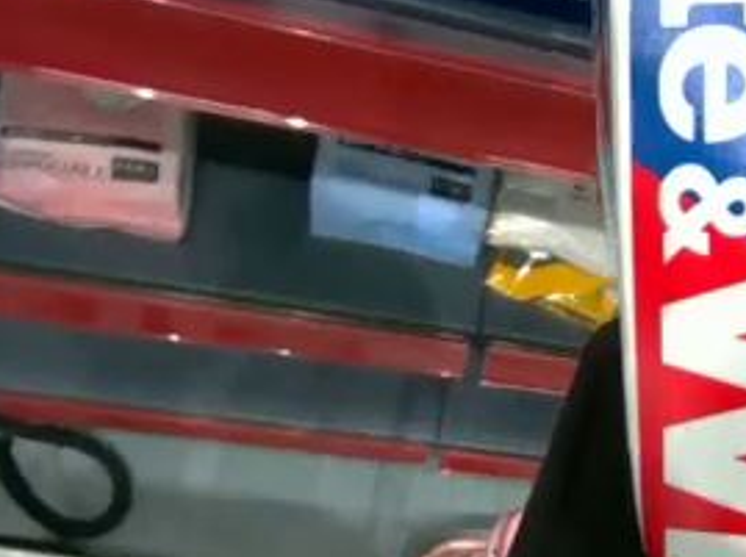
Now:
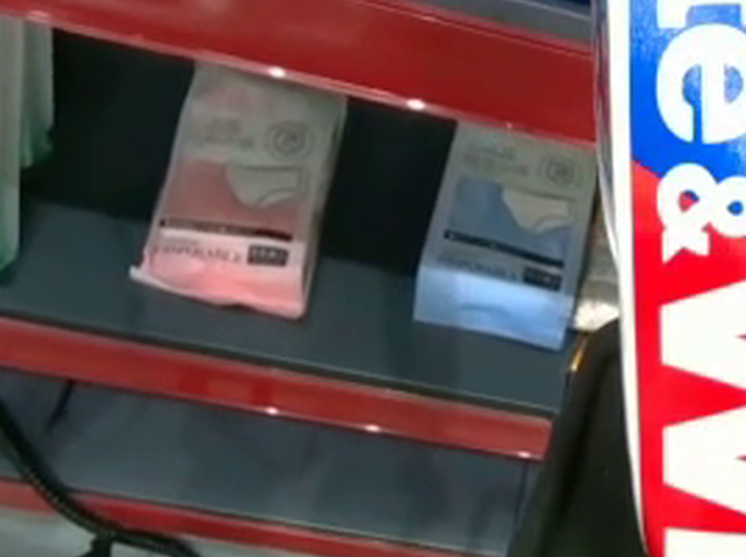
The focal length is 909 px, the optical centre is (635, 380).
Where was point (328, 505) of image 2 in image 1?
[243, 395]
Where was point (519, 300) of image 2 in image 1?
[428, 214]
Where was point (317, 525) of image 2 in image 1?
[233, 415]
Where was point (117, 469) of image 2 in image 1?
[9, 363]
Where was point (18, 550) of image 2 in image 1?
out of view
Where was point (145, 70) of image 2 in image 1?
out of view
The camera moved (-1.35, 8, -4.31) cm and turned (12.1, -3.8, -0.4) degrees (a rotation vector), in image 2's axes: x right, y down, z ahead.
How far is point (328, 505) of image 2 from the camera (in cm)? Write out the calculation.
In image 1: (243, 395)
Lens distortion: small
Without the rotation = (243, 395) rotated by (-12.1, 3.8, 0.4) degrees = (303, 585)
Shift in y = 585 − 505 = 80 px
Pixels from centre = 585 − 380 = 205 px
Depth = (focal length × move down − pixels from centre × move ahead) / shift = (909 × 8 − 205 × (-4.31)) / 80 = (7272 − (-883.55)) / 80 = 8155.55 / 80 = 101.9 cm
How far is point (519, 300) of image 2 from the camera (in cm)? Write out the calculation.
In image 1: (428, 214)
Lens distortion: small
Without the rotation = (428, 214) rotated by (-12.1, 3.8, 0.4) degrees = (494, 408)
Shift in y = 408 − 300 = 108 px
Pixels from centre = 408 − 380 = 28 px
Depth = (focal length × move down − pixels from centre × move ahead) / shift = (909 × 8 − 28 × (-4.31)) / 108 = (7272 − (-120.68)) / 108 = 7392.68 / 108 = 68.5 cm
